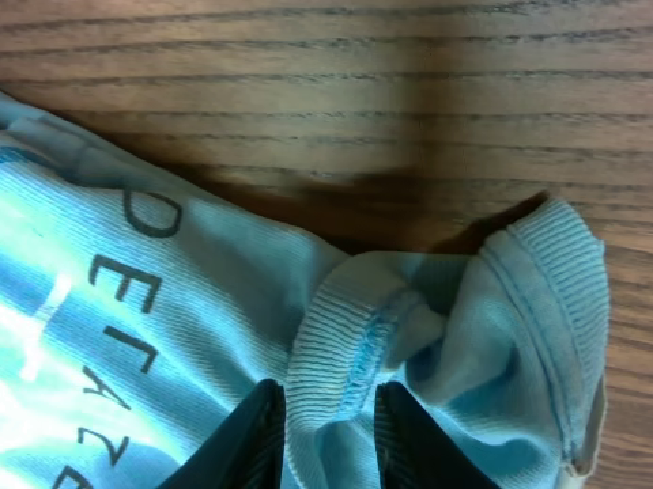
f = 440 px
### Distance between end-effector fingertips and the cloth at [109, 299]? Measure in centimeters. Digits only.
7.0

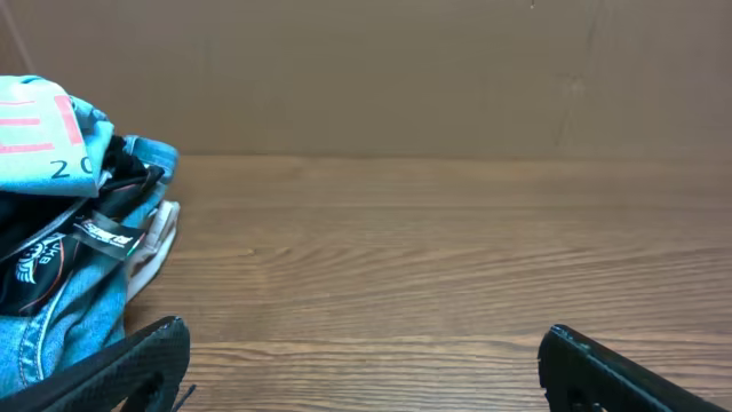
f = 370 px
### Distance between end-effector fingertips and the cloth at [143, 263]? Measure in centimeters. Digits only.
32.3

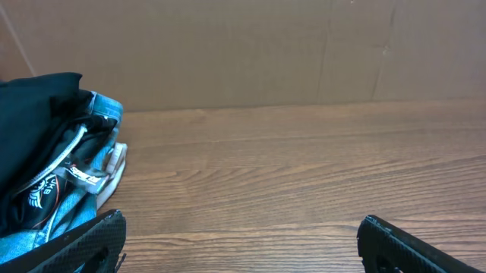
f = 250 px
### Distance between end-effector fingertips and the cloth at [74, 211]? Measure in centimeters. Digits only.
25.2

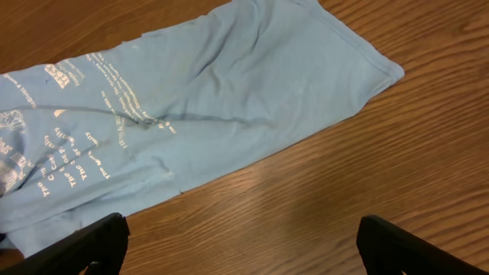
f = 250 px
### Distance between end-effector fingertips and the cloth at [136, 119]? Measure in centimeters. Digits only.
28.3

